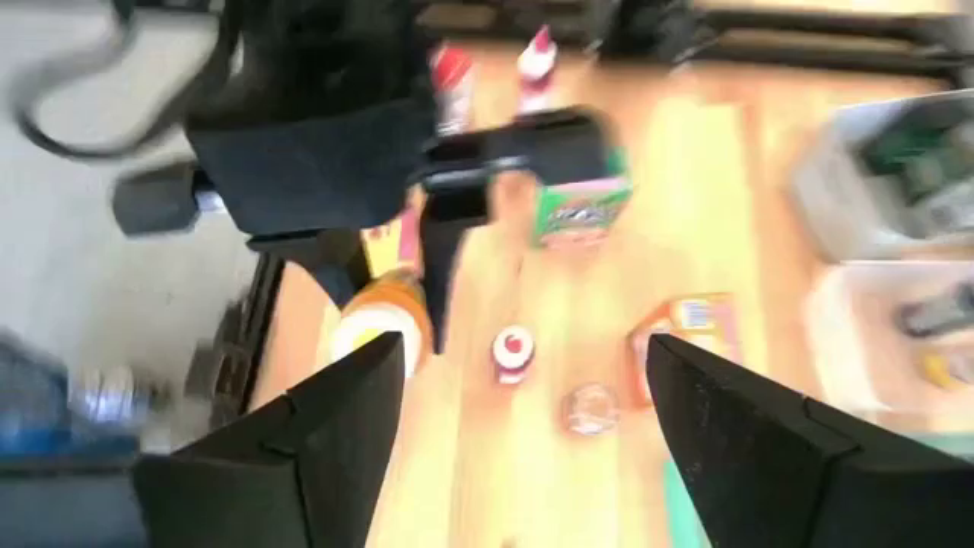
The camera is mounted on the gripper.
the bottle at 536,61 lateral side relative to the gripper:
right
forward reach from fingertips to the bottle at 536,61:
40.9cm
